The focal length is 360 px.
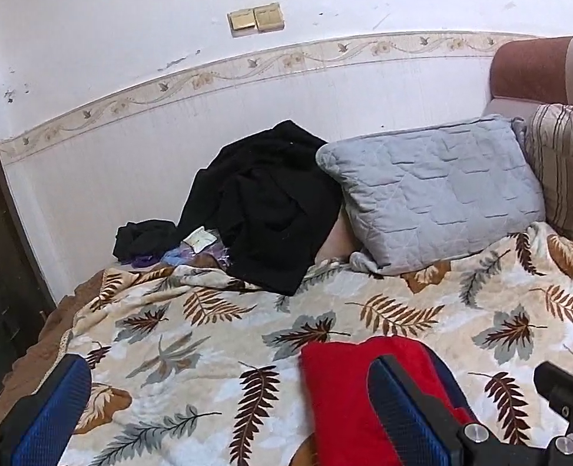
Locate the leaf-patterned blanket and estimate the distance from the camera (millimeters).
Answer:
[199,399], 506 millimeters

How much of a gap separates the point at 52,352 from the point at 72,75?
3.134 ft

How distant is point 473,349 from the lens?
0.53 meters

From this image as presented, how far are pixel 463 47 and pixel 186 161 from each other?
3.549 feet

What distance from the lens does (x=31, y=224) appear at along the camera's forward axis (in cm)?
115.9

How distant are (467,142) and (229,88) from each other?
2.416 ft

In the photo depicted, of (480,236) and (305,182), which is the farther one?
(305,182)

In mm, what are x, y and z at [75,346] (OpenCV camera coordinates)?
(-467, 252, 678)

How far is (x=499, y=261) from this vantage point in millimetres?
723

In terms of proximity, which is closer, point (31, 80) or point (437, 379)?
point (437, 379)

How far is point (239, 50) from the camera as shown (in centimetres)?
105.8

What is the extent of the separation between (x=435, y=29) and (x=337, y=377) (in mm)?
1178

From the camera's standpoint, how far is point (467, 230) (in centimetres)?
77.7

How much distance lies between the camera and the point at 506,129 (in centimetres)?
88.6

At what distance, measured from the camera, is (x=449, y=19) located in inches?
40.80

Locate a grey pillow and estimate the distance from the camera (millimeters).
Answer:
(433, 192), 820 millimeters

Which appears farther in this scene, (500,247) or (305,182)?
(305,182)

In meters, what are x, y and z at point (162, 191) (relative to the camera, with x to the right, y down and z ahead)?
(-0.424, -0.149, 1.194)

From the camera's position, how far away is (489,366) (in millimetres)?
484
